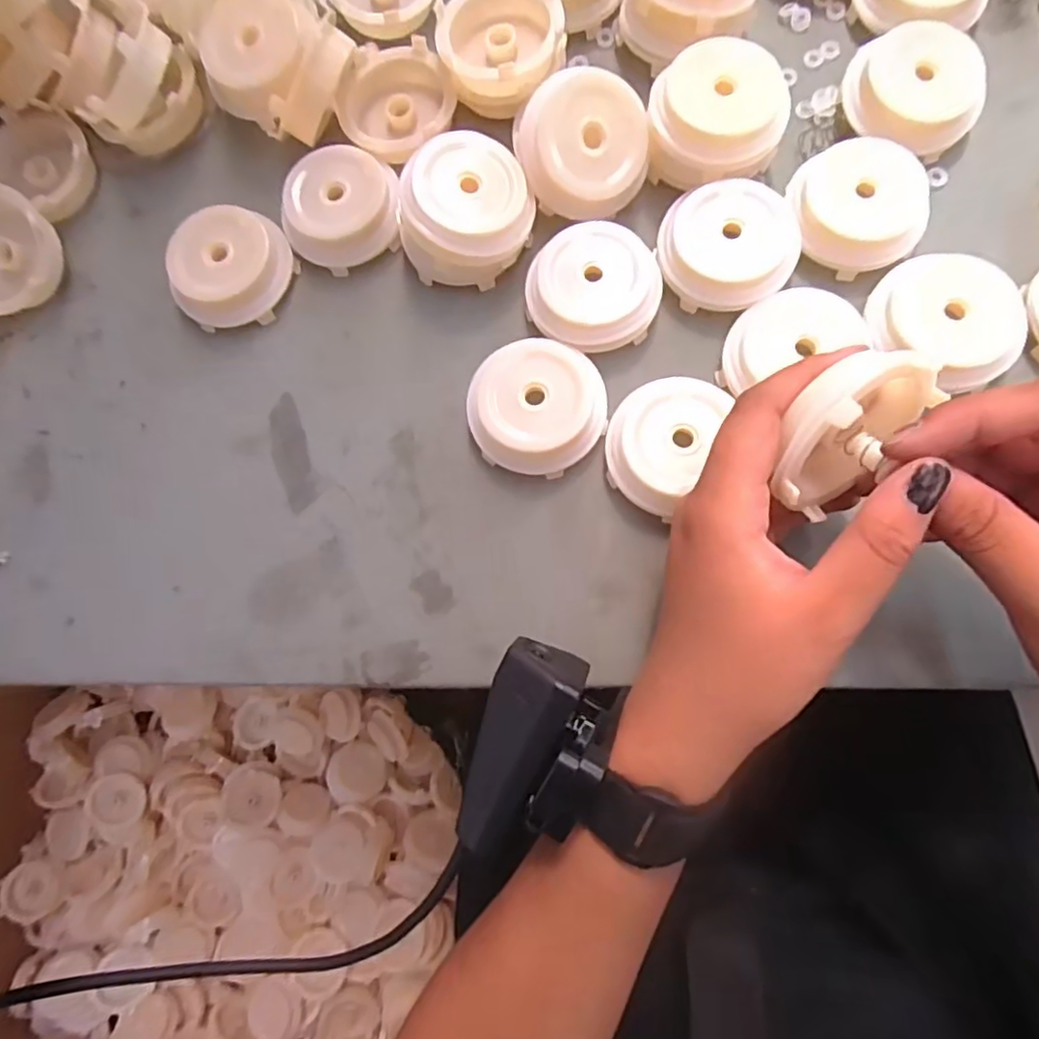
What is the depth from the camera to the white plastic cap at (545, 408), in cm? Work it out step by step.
Edges: (466, 407), (608, 408)
True span across the view ~ 6.0 cm
Apparent span = sqrt((608 - 466)**2 + (408 - 407)**2) = 142 px
Focal length ~ 620 px
Distance = focal length * true span / apparent span = 620 * 6.0 / 142 = 26.2 cm
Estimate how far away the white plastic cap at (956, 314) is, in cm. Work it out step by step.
Edges: (865, 321), (1027, 321)
True span across the view ~ 6.6 cm
Apparent span = 1027 - 865 = 162 px
Distance = focal length * true span / apparent span = 620 * 6.6 / 162 = 25.3 cm
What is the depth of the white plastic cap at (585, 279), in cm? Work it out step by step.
Edges: (524, 286), (663, 286)
True span across the view ~ 6.0 cm
Apparent span = 663 - 524 = 139 px
Distance = focal length * true span / apparent span = 620 * 6.0 / 139 = 26.8 cm
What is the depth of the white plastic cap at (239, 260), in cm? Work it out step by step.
Edges: (165, 268), (298, 268)
True span across the view ~ 6.2 cm
Apparent span = 298 - 165 = 133 px
Distance = focal length * true span / apparent span = 620 * 6.2 / 133 = 28.9 cm
